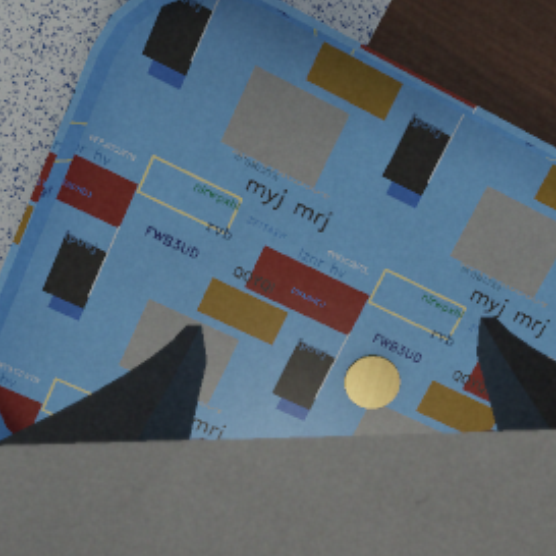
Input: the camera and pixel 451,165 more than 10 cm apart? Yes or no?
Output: Yes.
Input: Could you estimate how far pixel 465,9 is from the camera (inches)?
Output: Approximately 7.6 in.
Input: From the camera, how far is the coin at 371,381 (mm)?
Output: That's 218 mm.
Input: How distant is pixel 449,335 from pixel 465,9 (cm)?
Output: Straight line: 11.1 cm.
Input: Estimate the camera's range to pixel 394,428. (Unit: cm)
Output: That's 22.3 cm.
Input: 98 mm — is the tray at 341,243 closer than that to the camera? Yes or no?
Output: No.
